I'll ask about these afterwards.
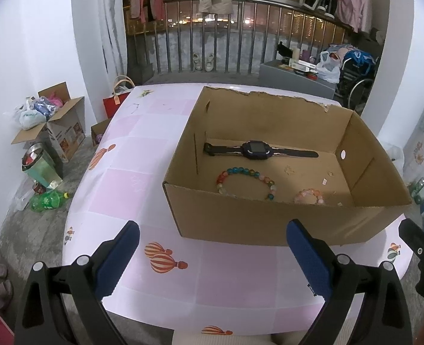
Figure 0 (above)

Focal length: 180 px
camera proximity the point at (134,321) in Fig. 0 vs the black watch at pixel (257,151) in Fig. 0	the point at (134,321) in Fig. 0
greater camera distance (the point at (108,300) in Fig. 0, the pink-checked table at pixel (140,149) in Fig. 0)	the pink-checked table at pixel (140,149) in Fig. 0
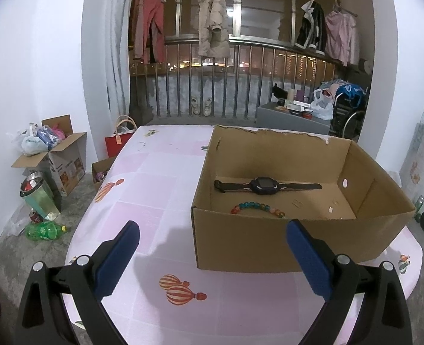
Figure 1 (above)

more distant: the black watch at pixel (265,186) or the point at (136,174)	the point at (136,174)
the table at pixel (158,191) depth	35.0 cm
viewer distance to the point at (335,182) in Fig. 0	29.6 cm
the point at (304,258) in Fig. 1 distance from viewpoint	7.8 cm
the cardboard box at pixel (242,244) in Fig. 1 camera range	17.3 cm
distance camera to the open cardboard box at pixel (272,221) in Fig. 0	16.7 cm
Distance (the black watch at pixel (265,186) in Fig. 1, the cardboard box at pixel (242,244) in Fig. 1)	18.8 cm
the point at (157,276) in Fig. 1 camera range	20.4 cm
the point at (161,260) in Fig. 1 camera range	22.5 cm
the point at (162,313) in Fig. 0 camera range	16.7 cm
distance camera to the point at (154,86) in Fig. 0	59.4 cm
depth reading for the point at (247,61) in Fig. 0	198.8 cm
